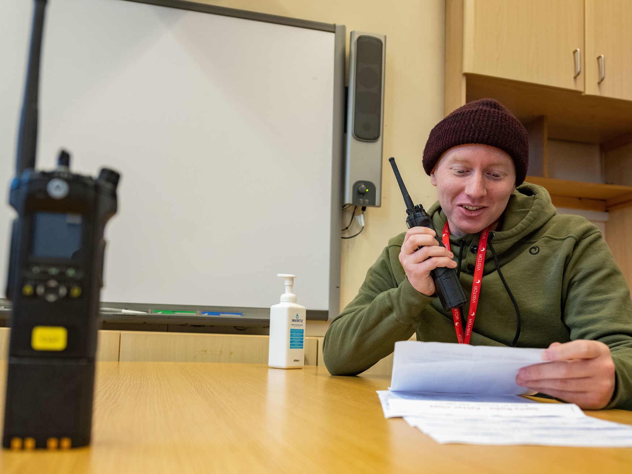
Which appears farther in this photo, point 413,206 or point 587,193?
point 587,193

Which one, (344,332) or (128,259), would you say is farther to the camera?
(128,259)

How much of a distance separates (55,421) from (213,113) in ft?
6.03

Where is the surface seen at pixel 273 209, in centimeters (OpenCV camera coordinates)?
(-17, -11, 208)

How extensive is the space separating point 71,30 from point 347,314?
1.59m

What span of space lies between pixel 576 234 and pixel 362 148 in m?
1.19

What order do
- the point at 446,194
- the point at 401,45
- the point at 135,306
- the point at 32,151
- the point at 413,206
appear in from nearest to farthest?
the point at 32,151 → the point at 413,206 → the point at 446,194 → the point at 135,306 → the point at 401,45

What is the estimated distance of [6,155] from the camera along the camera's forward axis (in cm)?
188

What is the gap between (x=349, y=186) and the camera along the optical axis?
2.10 metres

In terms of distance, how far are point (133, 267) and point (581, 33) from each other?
2081 mm

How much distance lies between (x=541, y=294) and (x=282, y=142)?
4.33 feet

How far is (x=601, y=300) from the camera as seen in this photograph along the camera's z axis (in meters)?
0.94

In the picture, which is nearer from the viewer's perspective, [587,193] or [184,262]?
[184,262]

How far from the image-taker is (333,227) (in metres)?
2.12

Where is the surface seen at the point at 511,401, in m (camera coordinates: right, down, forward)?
(0.24, 0.20, 0.64)

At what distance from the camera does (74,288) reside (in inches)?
13.4

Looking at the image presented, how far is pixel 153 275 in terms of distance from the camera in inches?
76.2

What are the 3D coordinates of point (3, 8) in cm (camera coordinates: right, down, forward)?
(-115, -84, 192)

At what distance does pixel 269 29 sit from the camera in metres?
2.15

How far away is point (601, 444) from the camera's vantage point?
1.45ft

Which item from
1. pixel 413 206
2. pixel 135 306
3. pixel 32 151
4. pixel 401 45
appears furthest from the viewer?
pixel 401 45

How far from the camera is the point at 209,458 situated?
0.36 m

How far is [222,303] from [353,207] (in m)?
0.67
